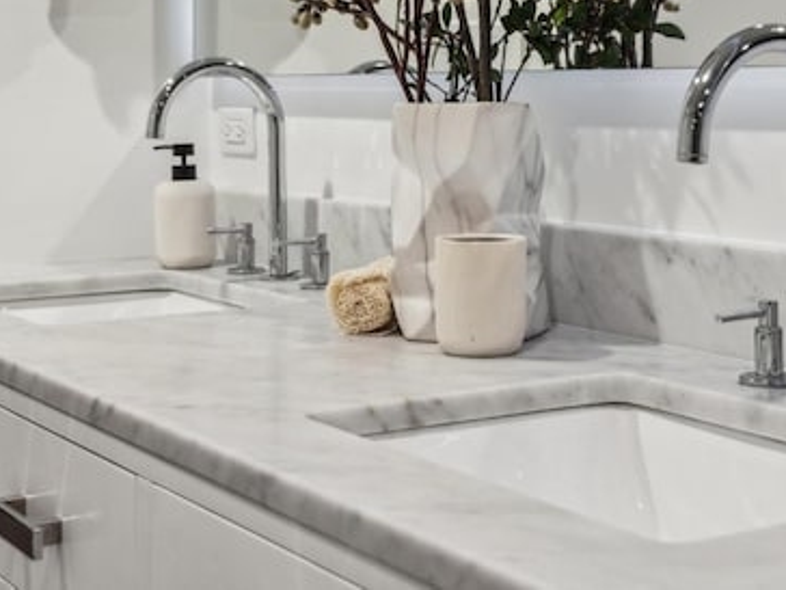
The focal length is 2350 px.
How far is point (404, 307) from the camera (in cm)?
198.1
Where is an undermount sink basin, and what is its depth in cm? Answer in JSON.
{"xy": [668, 454], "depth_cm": 175.2}
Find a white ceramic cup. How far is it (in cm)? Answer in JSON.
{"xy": [480, 295], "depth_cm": 188.9}
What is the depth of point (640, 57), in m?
2.043
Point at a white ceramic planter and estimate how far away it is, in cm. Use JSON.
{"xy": [463, 197], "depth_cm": 197.4}
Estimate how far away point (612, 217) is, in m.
2.052
